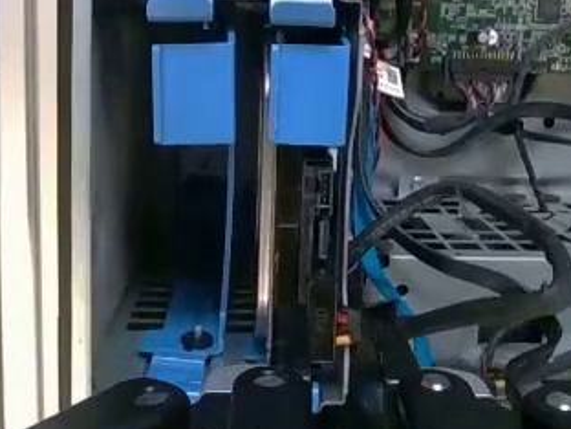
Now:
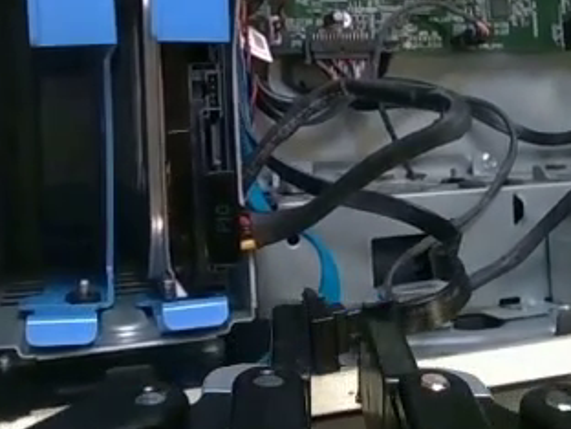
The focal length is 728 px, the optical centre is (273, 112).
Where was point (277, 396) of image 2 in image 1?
on the gripper
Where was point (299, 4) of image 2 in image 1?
[443, 19]
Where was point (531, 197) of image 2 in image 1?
out of view
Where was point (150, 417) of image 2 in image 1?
on the gripper
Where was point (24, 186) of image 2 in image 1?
[161, 180]
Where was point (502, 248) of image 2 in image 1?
out of view
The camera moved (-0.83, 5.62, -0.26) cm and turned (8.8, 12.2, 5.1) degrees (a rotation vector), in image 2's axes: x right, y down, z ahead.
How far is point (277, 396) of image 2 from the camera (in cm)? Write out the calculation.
Match in image 1: it moves with the camera, so can't triangulate
Depth by eye ≈ 10.4 cm
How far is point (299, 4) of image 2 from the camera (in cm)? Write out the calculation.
Match in image 1: (443, 19)
Lens distortion: small
With the camera's turn undone = (443, 19) rotated by (-8.8, -12.2, -5.1) degrees = (280, 125)
Shift in y = 125 − 4 = 121 px
Pixels from centre = 125 − 112 = 13 px
Depth = (focal length × move down − pixels from centre × move ahead) ÷ shift = (728 × 5.62 − 13 × (-0.26)) ÷ 121 = (4091.36 − (-3.38)) ÷ 121 = 4094.74 ÷ 121 = 33.8 cm
